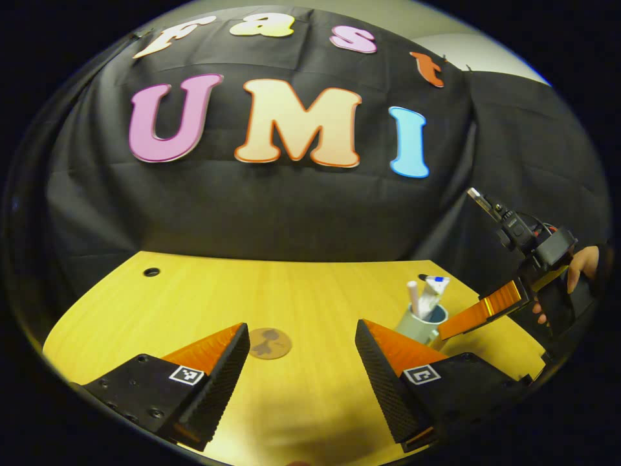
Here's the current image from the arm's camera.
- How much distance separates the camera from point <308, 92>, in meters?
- 0.482 m
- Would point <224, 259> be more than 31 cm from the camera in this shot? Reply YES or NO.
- YES
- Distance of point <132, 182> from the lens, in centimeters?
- 43.3 cm
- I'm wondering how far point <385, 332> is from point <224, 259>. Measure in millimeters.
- 599 mm
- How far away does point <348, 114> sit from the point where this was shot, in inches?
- 20.9 in
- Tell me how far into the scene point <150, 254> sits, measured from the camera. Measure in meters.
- 0.547 m
